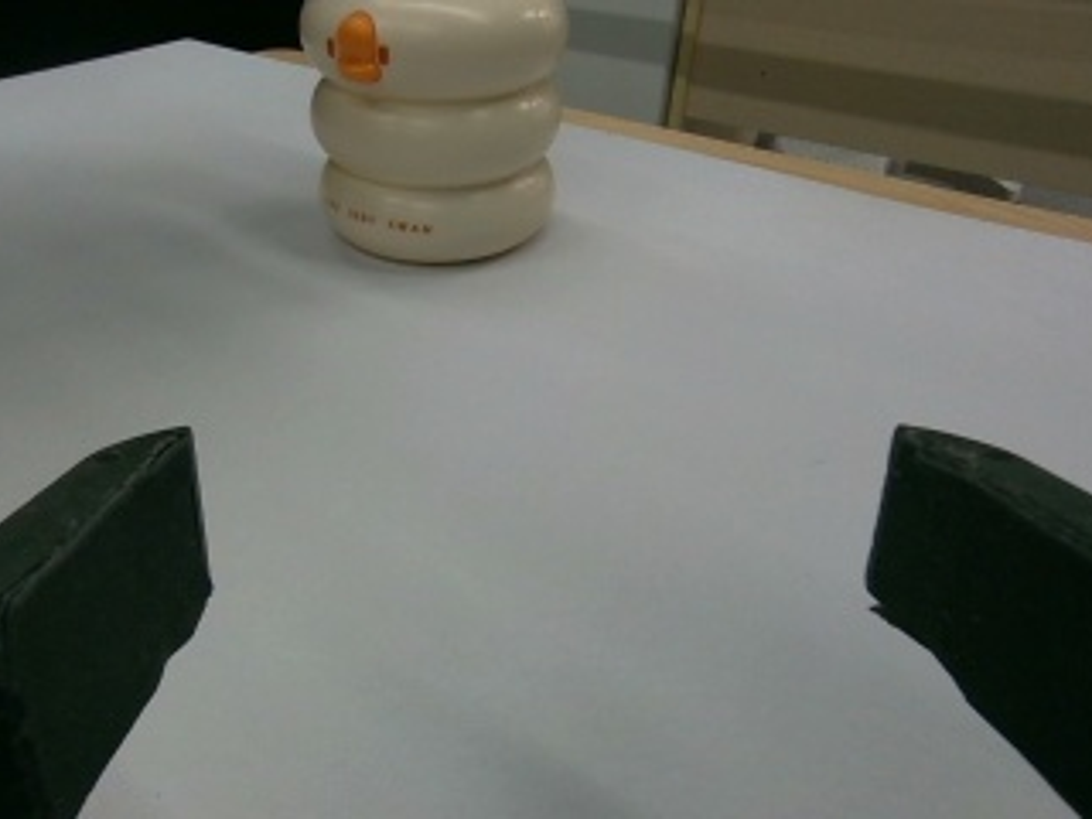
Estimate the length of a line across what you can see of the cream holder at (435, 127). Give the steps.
Actual size ≈ 9.4 cm
Opposite edges: (315, 131), (554, 131)
Size in the image = 554 − 315 = 239 px
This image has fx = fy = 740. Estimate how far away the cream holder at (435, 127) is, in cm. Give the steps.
Depth = focal length × actual size ÷ size in the image = 740 × 9.4 ÷ 239 = 29.1 cm
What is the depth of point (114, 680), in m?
0.072
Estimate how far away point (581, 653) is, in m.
0.166
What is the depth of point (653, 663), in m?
0.164
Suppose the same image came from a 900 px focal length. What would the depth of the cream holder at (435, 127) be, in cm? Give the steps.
Depth = focal length × actual size ÷ size in the image = 900 × 9.4 ÷ 239 = 35.4 cm
